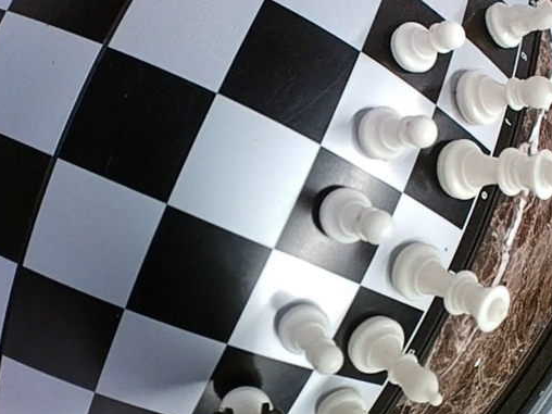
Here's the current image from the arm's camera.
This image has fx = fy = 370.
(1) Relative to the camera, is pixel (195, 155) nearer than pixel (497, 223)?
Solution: yes
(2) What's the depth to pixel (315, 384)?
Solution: 11 cm
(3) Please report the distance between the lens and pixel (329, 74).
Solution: 10 cm
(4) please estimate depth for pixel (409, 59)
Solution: 10 cm
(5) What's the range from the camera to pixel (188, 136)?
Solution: 9 cm
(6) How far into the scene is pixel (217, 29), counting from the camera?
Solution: 9 cm
